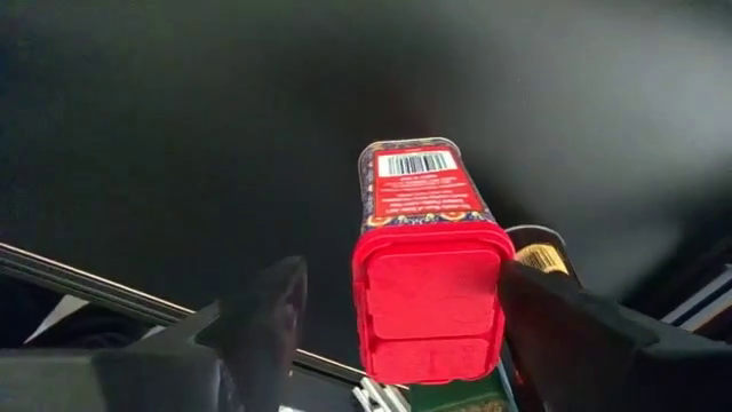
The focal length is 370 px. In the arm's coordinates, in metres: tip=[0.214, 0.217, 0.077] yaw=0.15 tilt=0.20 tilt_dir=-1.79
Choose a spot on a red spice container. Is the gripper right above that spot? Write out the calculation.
Red spice container: pixel (431, 272)
Going straight down, the gripper lands at: (407, 272)
Offset right in the picture ≈ 0.006 m
Offset up in the picture ≈ 0.005 m
Picture right, in the arm's axes = (cos(yaw), sin(yaw)) = (cos(0.15), sin(0.15)) = (0.989, 0.149)
Picture up, in the arm's axes = (-sin(yaw), cos(yaw)) = (-0.149, 0.989)
Move = offset right × picture right + offset up × picture up = 0.006 × (0.989, 0.149) + 0.005 × (-0.149, 0.989) = (0.005, 0.006) m
Goal = tip + move = (0.214, 0.217) + (0.005, 0.006) = (0.219, 0.223) m
Distance to move = √(0.005² + 0.006²) = 0.008 m
Lined up (within 0.02 m)? 0.008 < 0.02, so yes
